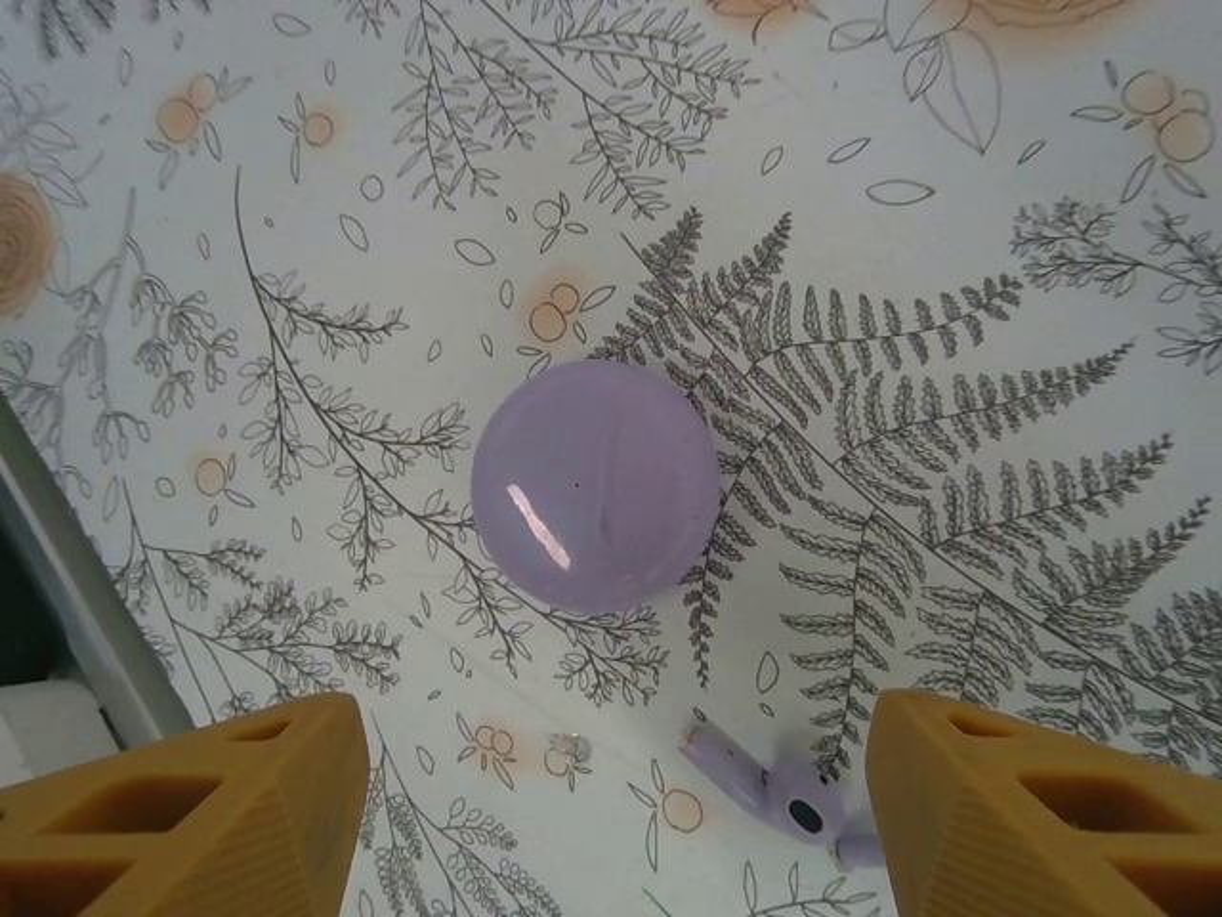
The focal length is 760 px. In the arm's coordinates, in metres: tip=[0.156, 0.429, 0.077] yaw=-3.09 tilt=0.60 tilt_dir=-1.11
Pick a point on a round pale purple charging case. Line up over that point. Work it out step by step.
Round pale purple charging case: pixel (596, 497)
Spot straight below the gripper: (697, 647)
Error right in the image ≈ -0.014 m
Error up in the image ≈ 0.031 m
Image right, in the arm's axes = (cos(yaw), sin(yaw)) = (cos(-3.09), sin(-3.09)) = (-0.999, -0.052)
Image up, in the arm's axes = (-sin(yaw), cos(yaw)) = (0.052, -0.999)
Move = error right × image right + error up × image up = -0.014 × (-0.999, -0.052) + 0.031 × (0.052, -0.999) = (0.016, -0.030) m
Target = tip + move = (0.156, 0.429) + (0.016, -0.030) = (0.172, 0.399) m
Distance to move = √(0.016² + (-0.030)²) = 0.034 m
Already lined up (within 0.02 m)? 0.034 ≥ 0.02, so no
